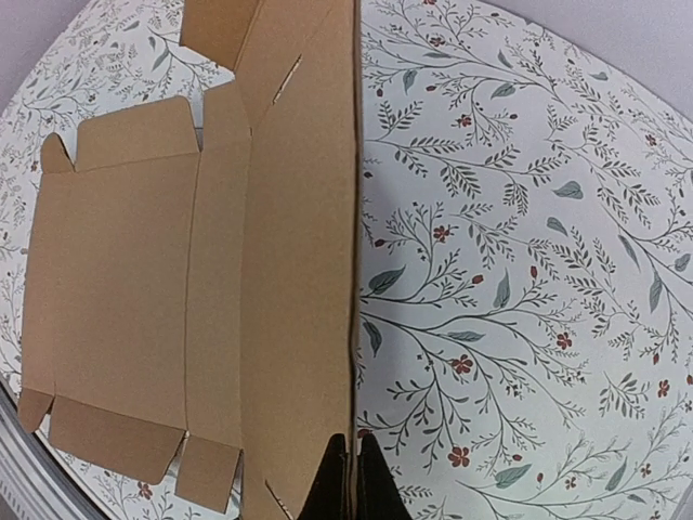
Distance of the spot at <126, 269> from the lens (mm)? 307 mm
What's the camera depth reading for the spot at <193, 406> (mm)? 276 mm
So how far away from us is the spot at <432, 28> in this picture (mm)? 345 mm
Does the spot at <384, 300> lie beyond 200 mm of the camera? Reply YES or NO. YES
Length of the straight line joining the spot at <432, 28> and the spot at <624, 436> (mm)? 450 mm
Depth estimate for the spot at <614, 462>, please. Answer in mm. 233 mm
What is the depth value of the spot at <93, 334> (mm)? 298 mm
